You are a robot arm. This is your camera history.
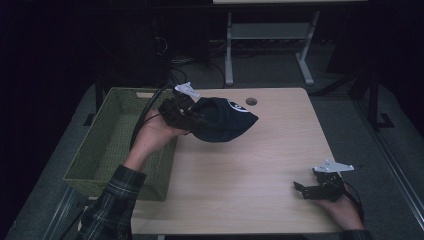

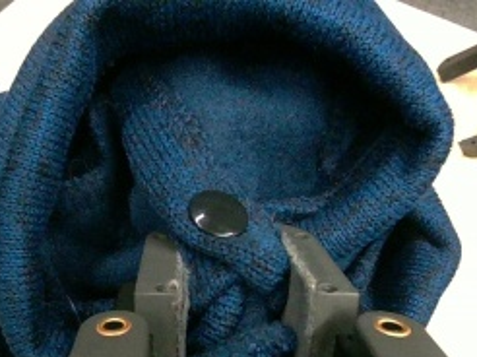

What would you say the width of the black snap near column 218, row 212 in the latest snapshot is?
Approx. 1.3 centimetres.

